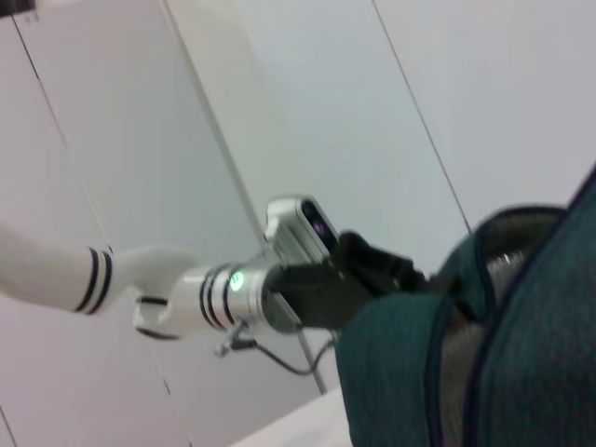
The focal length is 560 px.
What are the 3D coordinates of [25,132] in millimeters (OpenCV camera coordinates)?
(-684, -228, 1398)

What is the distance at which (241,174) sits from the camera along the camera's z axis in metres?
1.448

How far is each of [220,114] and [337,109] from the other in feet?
1.942

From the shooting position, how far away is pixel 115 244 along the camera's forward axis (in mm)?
1410

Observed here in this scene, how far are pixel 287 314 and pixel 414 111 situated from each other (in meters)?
0.423

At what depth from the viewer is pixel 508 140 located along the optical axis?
0.645m

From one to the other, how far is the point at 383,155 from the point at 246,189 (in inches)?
26.35

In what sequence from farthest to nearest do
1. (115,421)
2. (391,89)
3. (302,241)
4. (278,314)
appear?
(115,421) > (391,89) > (302,241) > (278,314)

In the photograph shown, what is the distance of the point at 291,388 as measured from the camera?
1.424 meters

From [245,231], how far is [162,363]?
383 millimetres

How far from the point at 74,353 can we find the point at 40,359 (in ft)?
0.246

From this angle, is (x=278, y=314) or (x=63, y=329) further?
(x=63, y=329)

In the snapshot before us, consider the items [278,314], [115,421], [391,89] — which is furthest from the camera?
[115,421]

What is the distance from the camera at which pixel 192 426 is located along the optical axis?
1363mm

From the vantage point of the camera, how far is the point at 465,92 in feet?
2.203

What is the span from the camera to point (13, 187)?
137.7 cm

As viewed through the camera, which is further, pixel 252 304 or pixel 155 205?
pixel 155 205

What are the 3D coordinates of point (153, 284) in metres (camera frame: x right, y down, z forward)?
(-0.141, 0.055, 0.529)

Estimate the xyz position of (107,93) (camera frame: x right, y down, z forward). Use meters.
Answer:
(-0.500, -0.335, 1.444)

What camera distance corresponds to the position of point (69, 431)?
51.40 inches

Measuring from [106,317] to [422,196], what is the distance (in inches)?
34.94

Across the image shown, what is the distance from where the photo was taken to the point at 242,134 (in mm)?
1336

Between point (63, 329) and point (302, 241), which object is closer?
point (302, 241)
